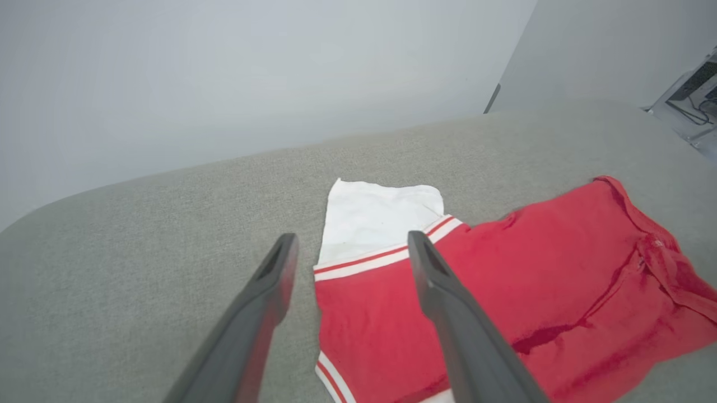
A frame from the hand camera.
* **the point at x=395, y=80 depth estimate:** 53.8 centimetres
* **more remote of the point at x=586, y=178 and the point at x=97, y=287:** the point at x=586, y=178
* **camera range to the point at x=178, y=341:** 23.7 centimetres
